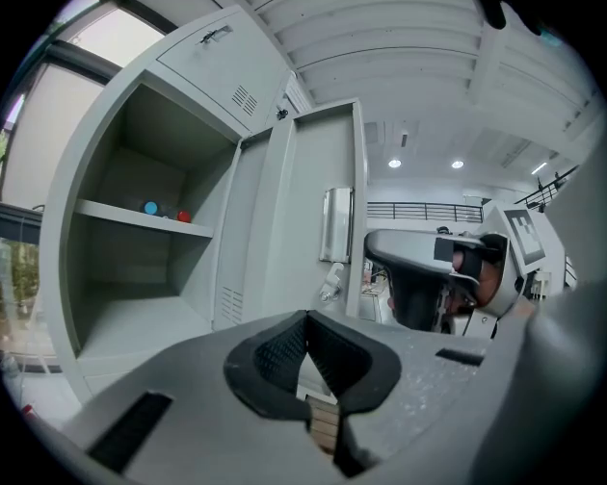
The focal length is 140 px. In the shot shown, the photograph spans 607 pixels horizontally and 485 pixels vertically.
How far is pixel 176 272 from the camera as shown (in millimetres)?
378

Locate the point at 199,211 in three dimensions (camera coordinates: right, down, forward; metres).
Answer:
(-0.283, -0.085, 0.345)

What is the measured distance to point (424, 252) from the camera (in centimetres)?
9.5

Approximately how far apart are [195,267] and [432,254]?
44.0 cm

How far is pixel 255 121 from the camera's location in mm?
291

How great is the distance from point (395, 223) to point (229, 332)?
282.63 inches

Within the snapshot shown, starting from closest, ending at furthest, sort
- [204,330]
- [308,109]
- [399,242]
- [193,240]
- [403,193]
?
[399,242], [204,330], [193,240], [308,109], [403,193]

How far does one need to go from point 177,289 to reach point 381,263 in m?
0.54

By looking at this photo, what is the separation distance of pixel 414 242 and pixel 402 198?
7.38m

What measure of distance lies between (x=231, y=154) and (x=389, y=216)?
7074 millimetres

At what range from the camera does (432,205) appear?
5.15 metres

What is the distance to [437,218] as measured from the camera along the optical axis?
16.407 ft

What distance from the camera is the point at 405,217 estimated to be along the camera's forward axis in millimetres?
5697

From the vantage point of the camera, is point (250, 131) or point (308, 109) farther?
point (308, 109)

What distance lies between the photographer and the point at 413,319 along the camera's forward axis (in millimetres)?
114

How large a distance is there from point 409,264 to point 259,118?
0.44 metres

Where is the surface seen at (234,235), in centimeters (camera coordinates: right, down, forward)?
(-12.8, -1.3, 25.5)

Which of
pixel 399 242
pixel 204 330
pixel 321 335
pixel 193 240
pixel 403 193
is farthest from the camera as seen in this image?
pixel 403 193

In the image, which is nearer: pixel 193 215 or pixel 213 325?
pixel 213 325

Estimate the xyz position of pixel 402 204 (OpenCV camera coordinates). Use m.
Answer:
(4.489, -1.718, 5.770)

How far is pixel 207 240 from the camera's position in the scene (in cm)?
29.9

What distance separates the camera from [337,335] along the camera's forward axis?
2.88 inches

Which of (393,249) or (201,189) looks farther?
(201,189)
